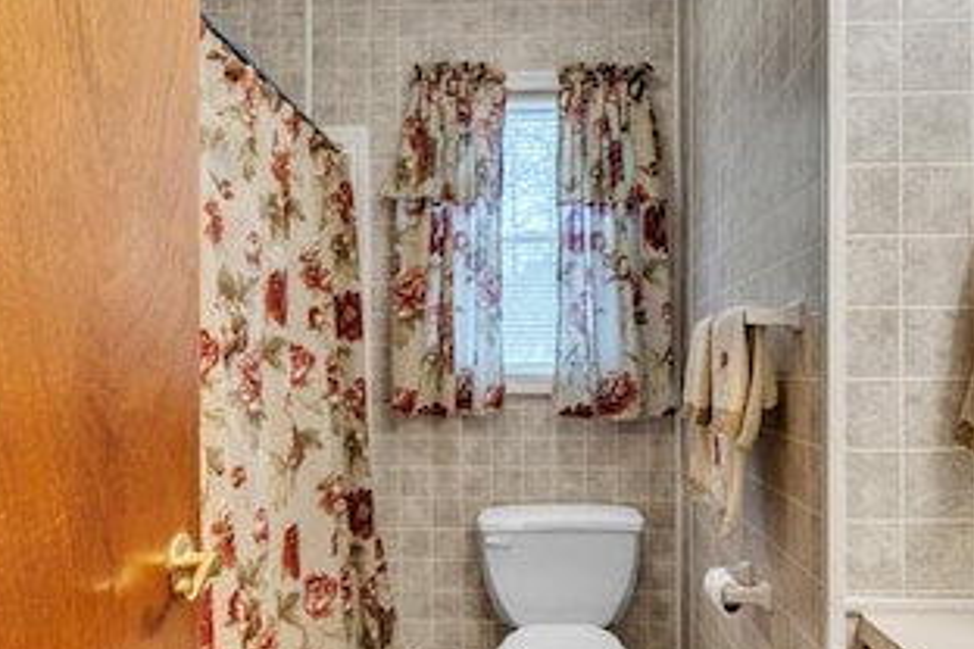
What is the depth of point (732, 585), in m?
1.49
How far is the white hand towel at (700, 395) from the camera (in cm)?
161.1
